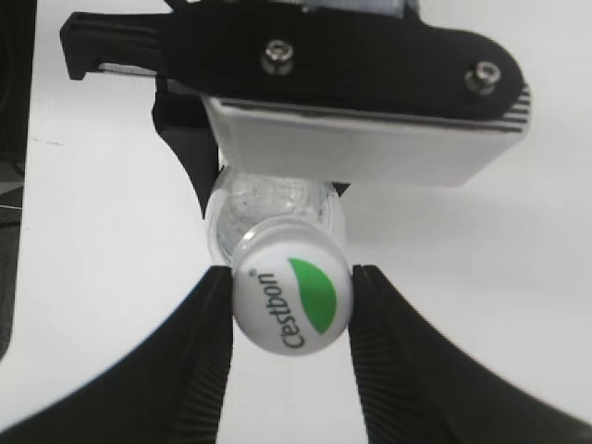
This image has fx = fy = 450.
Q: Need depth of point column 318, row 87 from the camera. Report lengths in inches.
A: 3.6
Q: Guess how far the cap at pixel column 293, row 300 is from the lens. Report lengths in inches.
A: 4.3
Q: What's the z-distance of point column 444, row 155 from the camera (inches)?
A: 4.1
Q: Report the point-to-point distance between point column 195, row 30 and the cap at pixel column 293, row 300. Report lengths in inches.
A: 2.5
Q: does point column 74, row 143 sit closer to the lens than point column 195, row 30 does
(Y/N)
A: N
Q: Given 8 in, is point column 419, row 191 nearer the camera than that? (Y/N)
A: N
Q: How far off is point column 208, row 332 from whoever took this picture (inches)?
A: 3.6
